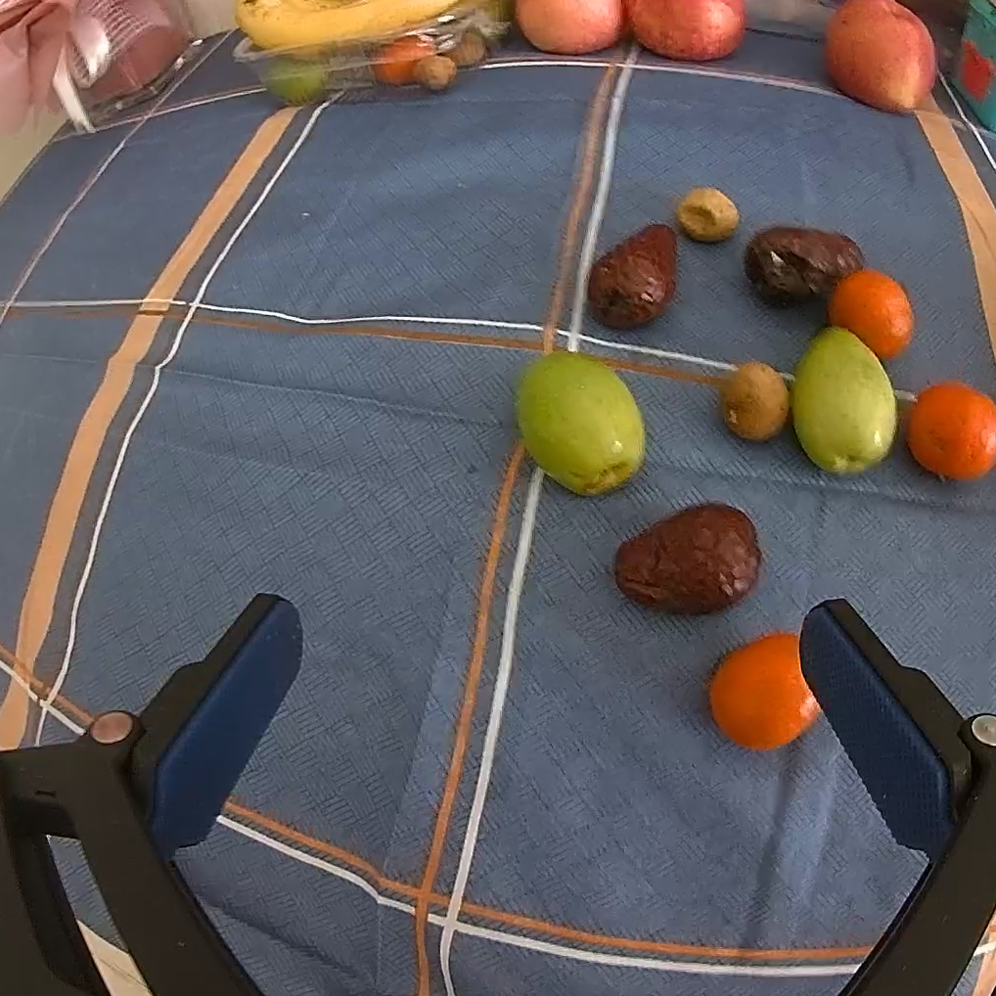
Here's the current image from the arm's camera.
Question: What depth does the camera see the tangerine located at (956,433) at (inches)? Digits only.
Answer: 6.6

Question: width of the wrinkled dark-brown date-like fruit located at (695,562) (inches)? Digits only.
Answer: 1.7

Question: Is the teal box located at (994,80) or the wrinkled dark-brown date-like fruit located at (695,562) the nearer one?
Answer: wrinkled dark-brown date-like fruit

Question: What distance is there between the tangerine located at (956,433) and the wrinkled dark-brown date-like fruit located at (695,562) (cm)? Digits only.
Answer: 10.2

